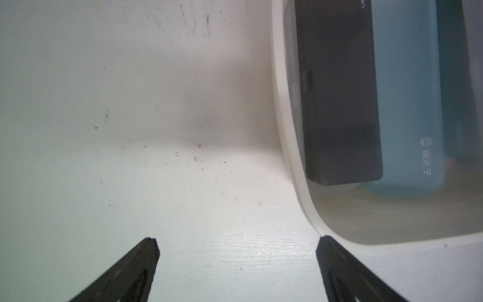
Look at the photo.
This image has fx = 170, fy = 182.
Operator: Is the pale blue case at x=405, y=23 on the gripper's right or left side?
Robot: Right, no doubt.
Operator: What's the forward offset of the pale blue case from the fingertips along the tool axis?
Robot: 0.154 m or so.
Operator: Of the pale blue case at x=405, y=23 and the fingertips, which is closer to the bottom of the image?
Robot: The fingertips are closer to the bottom edge than the pale blue case at x=405, y=23.
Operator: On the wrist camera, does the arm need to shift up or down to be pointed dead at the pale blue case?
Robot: Up, in the image.
